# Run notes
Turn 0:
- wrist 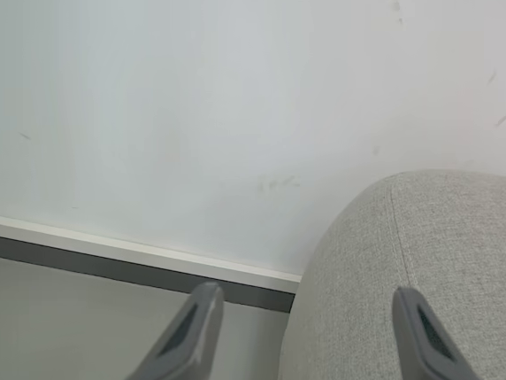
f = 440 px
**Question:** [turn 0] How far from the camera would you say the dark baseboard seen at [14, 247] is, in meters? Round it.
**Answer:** 0.63

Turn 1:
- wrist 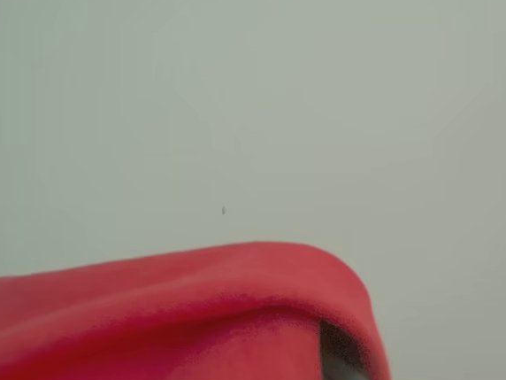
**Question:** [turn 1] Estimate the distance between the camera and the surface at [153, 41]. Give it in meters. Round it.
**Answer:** 0.49

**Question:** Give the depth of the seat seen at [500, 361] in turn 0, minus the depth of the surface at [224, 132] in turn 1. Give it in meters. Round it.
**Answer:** -0.32

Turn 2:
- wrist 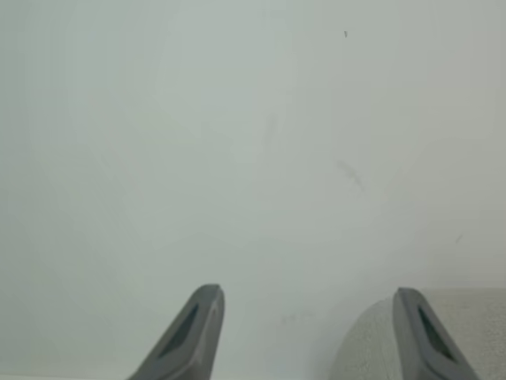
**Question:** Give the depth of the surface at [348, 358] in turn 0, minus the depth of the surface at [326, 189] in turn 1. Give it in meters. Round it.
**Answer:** -0.26

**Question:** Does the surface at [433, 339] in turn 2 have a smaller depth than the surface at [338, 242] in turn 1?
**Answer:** yes

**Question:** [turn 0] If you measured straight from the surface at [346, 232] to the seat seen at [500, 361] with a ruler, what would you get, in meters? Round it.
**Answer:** 0.16

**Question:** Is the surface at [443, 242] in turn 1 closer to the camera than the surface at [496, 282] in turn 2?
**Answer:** yes

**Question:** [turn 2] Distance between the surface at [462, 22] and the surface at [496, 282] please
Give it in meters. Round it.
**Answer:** 0.35

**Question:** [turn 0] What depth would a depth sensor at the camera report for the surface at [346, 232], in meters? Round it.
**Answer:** 0.32

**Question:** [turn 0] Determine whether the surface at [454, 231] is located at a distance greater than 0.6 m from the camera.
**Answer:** no

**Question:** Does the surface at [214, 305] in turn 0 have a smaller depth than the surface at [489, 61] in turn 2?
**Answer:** yes

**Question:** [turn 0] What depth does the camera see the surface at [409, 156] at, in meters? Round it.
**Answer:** 0.49

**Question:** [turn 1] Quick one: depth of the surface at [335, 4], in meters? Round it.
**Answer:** 0.46

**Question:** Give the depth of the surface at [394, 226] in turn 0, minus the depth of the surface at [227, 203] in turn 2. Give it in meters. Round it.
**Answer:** -0.32

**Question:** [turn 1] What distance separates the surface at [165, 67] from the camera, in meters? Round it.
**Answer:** 0.49

